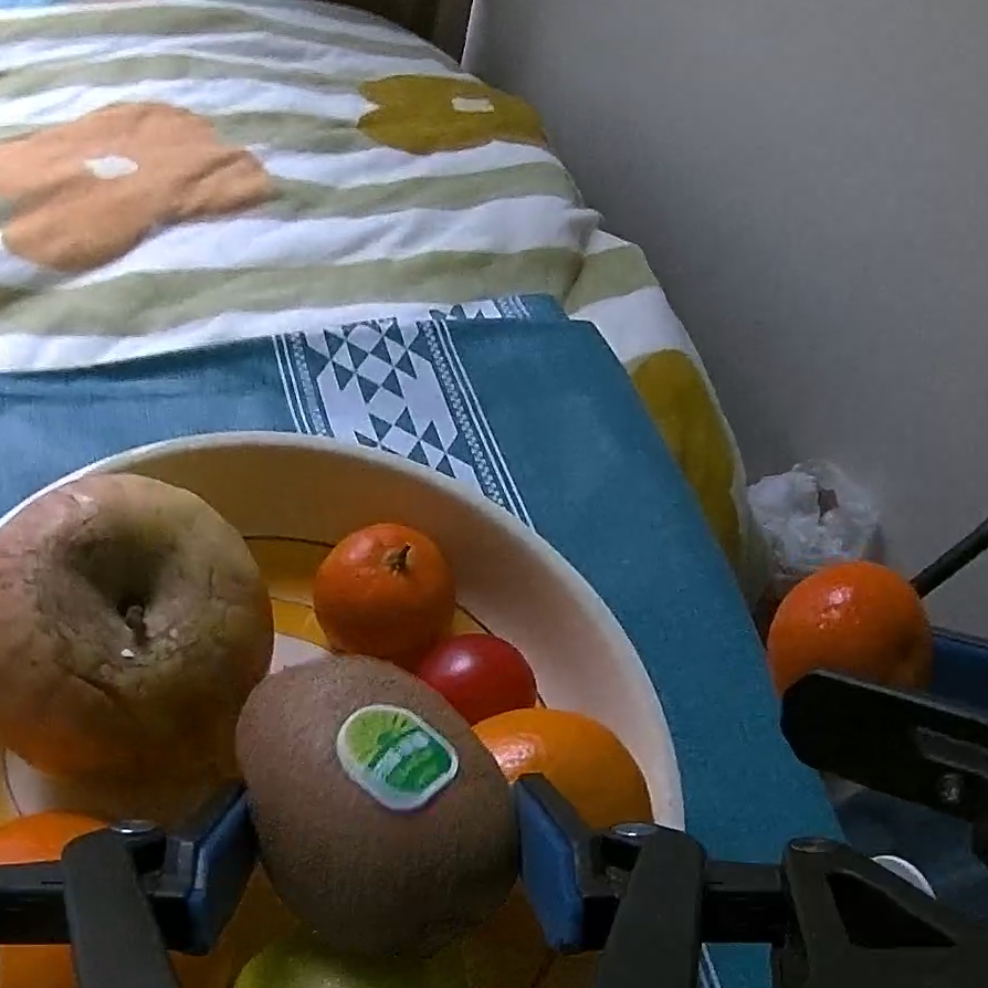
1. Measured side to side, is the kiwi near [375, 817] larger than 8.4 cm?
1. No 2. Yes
1. No
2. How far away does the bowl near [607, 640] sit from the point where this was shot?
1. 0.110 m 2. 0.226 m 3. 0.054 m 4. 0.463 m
2. 0.226 m
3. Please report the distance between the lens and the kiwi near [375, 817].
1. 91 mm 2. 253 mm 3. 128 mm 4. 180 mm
3. 128 mm
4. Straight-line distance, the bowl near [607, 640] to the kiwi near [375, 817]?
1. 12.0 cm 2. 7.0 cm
1. 12.0 cm
